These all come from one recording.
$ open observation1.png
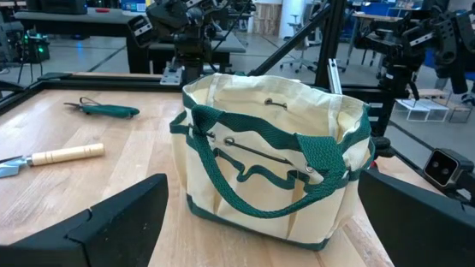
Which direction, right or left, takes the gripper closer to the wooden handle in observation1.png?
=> left
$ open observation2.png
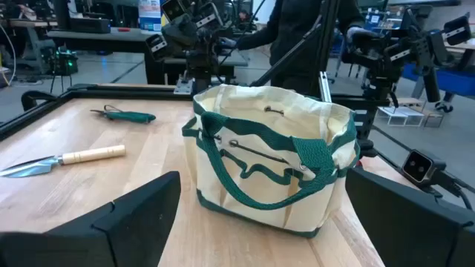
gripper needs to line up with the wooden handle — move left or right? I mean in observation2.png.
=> left
